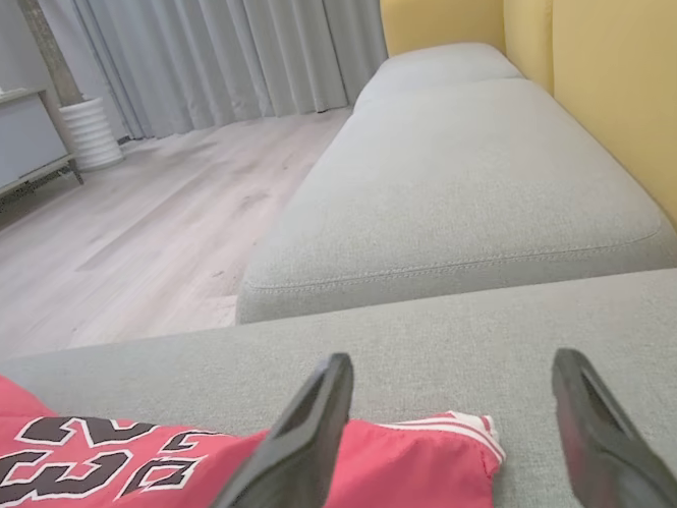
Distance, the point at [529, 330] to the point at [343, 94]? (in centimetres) About 355.1 centimetres apart.
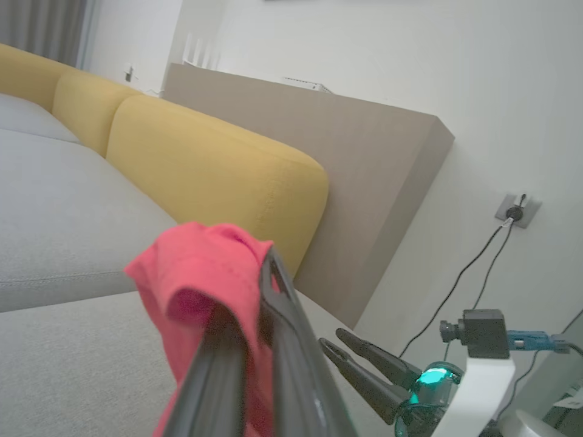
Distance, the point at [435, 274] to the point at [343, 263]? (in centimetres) About 33.8 centimetres apart.
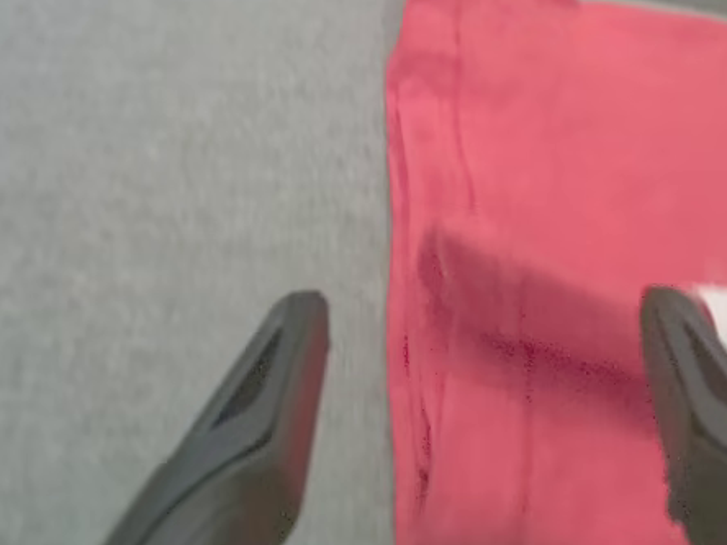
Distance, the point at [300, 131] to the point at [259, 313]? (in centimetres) About 6.2 centimetres apart.
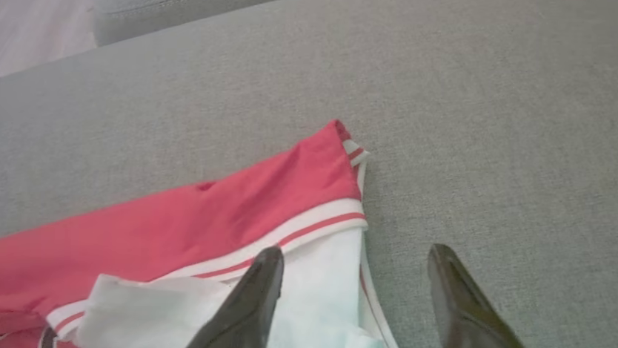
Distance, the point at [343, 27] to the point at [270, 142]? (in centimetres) About 13.2 centimetres apart.
